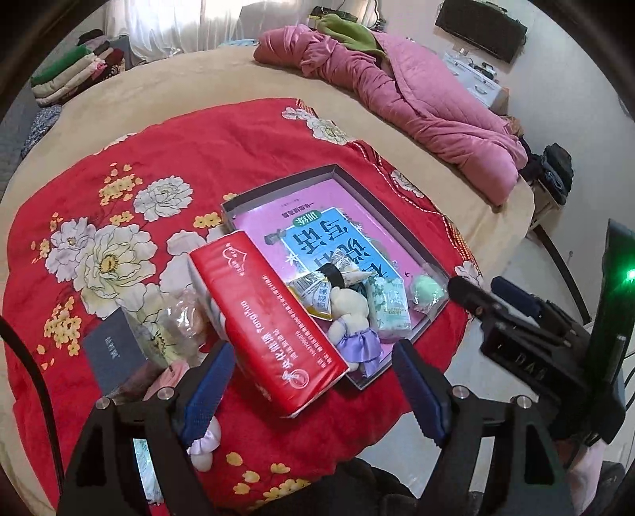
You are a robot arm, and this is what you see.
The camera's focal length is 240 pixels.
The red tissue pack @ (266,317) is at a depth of eight inches.
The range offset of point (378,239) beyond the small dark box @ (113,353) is eight inches.
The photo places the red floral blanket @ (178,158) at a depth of fifteen inches.
